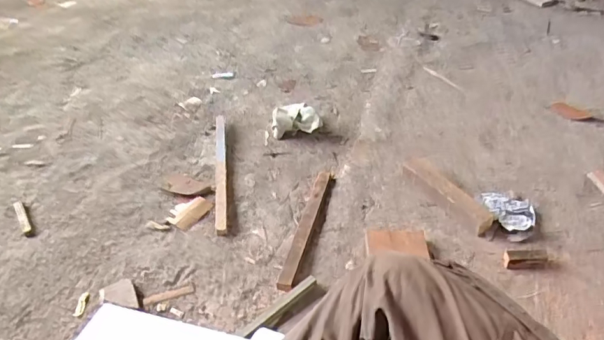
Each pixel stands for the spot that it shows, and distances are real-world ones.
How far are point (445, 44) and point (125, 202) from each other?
1215 millimetres

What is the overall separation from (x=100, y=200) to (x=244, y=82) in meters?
0.623

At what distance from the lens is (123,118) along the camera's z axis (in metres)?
1.416

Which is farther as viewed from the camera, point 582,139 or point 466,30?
point 466,30

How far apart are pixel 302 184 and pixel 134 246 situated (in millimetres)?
419

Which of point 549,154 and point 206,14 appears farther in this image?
point 206,14

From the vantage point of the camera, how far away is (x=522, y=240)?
97.4 cm

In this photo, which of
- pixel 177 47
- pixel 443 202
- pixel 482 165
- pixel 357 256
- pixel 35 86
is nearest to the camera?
pixel 357 256

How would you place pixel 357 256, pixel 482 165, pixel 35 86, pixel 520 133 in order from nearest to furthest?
pixel 357 256
pixel 482 165
pixel 520 133
pixel 35 86

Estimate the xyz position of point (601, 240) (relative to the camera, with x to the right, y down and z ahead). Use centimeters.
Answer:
(62.4, 14.7, 97.7)

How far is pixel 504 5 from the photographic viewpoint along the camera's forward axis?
6.164 feet

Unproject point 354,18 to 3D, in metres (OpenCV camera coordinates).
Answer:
(0.211, -0.606, 1.890)

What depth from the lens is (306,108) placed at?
127.1 centimetres

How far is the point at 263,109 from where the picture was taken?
1.408 meters

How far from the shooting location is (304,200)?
113.3cm

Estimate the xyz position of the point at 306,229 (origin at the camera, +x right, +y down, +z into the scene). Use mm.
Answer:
(10, 129, 1015)

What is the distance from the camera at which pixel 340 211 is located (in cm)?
106.5

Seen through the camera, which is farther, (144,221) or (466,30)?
(466,30)

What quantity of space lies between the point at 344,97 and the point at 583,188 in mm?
686

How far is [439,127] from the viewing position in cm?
132.2

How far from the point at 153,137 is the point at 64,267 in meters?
0.450

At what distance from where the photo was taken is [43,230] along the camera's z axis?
1.078 meters

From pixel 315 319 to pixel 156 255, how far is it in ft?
1.805
